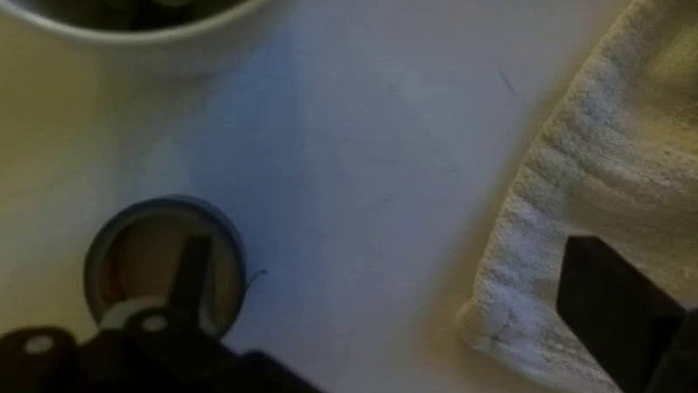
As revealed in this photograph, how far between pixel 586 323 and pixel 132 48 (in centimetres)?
11.7

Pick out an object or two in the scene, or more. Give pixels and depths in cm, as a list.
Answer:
- black tape (177, 206): 18.9 cm
- cup (195, 33): 10.2 cm
- white towel (627, 181): 21.8 cm

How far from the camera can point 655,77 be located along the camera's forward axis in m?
0.226

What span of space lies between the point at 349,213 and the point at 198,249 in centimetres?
8.0

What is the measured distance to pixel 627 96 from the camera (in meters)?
0.224

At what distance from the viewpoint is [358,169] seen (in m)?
0.214

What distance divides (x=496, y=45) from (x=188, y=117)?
10.4 centimetres

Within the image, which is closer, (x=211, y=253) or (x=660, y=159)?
(x=211, y=253)

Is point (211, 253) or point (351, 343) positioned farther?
point (351, 343)

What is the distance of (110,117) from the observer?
0.202 metres

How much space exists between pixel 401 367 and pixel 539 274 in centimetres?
5.4

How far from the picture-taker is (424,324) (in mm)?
219

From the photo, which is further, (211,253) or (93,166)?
(93,166)

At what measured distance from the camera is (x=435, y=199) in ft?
0.716

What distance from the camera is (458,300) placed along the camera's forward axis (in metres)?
0.221

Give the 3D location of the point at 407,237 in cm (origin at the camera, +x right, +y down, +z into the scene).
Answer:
(1.9, 1.3, 21.7)

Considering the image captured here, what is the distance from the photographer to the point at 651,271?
223mm

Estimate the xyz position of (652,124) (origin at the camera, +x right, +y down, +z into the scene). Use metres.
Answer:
(0.098, -0.024, 0.224)
